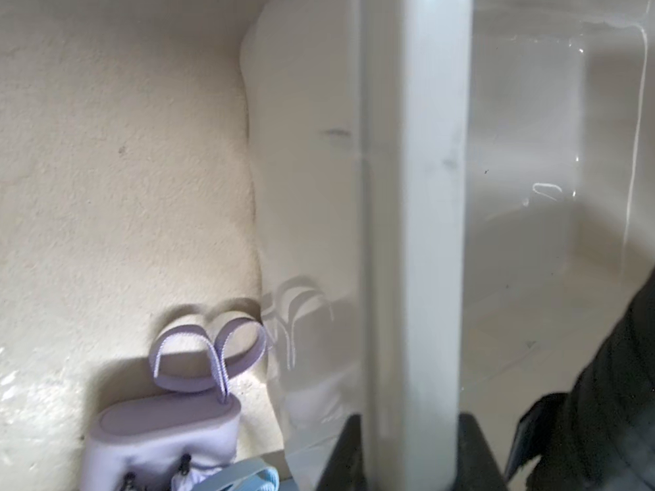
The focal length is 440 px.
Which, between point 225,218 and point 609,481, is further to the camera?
point 225,218

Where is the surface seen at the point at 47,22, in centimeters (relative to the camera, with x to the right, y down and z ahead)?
(-8.9, -6.9, 15.6)

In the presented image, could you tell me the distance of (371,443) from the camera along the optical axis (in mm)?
75

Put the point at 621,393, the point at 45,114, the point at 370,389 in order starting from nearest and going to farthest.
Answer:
the point at 370,389
the point at 621,393
the point at 45,114

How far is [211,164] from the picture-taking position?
189 millimetres

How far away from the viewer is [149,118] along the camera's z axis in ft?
0.576

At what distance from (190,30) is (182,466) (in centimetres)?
15.2

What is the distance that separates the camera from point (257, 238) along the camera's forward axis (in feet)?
0.668

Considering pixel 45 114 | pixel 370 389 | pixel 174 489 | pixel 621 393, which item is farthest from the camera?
pixel 174 489

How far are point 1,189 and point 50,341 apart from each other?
5.2cm

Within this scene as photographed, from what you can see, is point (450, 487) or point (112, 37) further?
point (112, 37)

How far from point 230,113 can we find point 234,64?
1.9 cm

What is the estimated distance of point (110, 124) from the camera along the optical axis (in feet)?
0.562

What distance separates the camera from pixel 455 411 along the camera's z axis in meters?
0.072

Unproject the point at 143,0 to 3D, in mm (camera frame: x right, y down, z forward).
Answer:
(-64, -82, 164)

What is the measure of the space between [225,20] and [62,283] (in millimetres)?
107

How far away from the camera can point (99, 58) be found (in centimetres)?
16.4

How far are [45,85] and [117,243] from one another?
0.055 meters

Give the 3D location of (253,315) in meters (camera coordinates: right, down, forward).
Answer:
(-0.031, 0.028, 0.215)

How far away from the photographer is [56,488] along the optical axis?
7.86 inches

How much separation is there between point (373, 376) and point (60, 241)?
0.477 feet

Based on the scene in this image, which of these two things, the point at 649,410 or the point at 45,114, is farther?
the point at 45,114

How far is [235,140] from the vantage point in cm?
19.1
